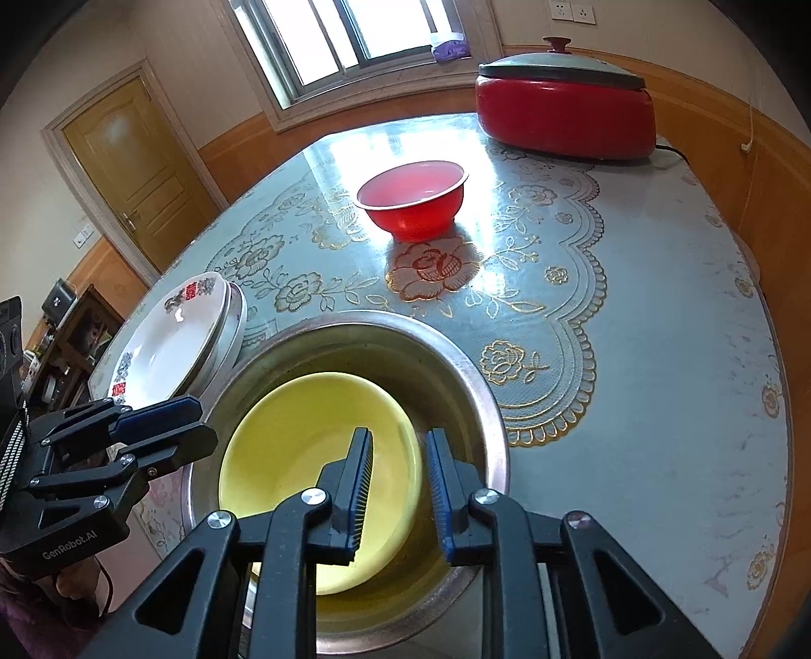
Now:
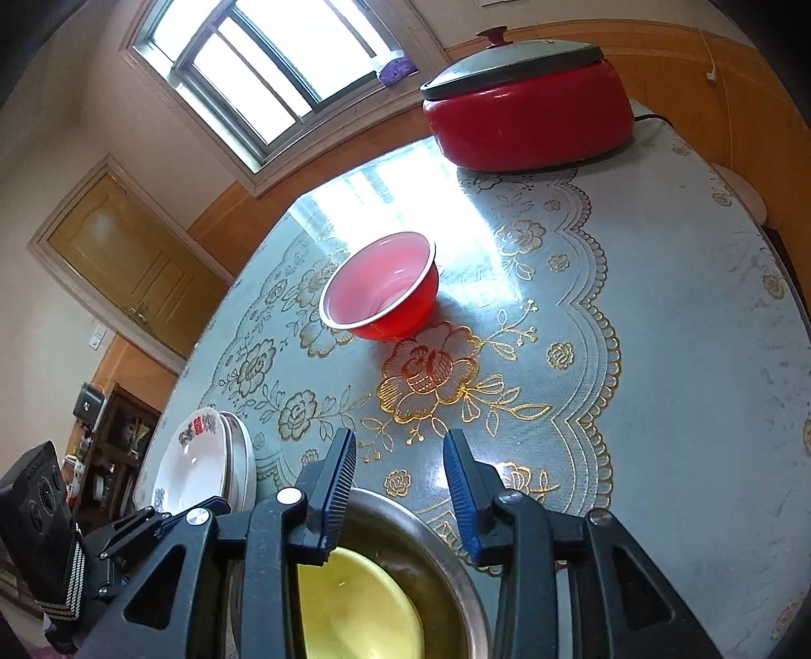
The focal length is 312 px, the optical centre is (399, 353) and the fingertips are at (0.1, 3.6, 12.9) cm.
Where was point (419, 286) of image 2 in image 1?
[448, 194]
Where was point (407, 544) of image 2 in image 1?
[414, 362]
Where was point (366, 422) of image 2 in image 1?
[371, 297]
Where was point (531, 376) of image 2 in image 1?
[530, 283]
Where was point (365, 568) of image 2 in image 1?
[365, 391]
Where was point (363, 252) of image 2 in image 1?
[400, 168]
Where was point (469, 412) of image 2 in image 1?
[471, 299]
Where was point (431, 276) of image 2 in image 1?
[457, 194]
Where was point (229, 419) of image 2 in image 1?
[229, 284]
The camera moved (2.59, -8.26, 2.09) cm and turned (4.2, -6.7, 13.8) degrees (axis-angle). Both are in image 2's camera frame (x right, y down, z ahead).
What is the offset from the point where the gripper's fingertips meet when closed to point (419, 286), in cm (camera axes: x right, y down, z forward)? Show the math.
Same point in image 1: (448, 194)
Lens distortion: too large to triangulate
Depth by eye ≈ 22.6 cm
Right of the camera = (x - centre x) * depth / focal length = (419 - 399) * 22.6 / 312 = 1.4 cm
Down from the camera = (y - centre y) * depth / focal length = (286 - 353) * 22.6 / 312 = -4.9 cm
From the fingertips = (right, down, depth) - fingertips = (1.4, -4.9, 22.6) - (0.1, 3.6, 12.9) = (1.3, -8.5, 9.7) cm
Between the fingers? no
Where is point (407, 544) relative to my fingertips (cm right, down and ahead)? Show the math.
Same point in image 1: (414, 362)
Lens distortion: too large to triangulate
Depth by eye ≈ 13.1 cm
Right of the camera ≈ 0.4 cm
Down from the camera ≈ 9.3 cm
From the fingertips = (right, down, depth) - fingertips = (0.4, 9.3, 13.1) - (0.1, 3.6, 12.9) = (0.3, 5.7, 0.2) cm
Between the fingers? no
